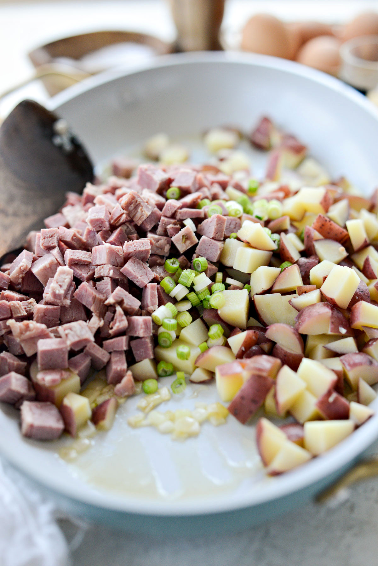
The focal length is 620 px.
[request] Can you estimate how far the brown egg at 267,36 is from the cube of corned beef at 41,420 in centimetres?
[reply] 36.9 cm.
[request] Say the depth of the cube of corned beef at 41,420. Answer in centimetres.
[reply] 25.4 cm.
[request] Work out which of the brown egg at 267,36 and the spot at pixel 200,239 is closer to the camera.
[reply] The spot at pixel 200,239.
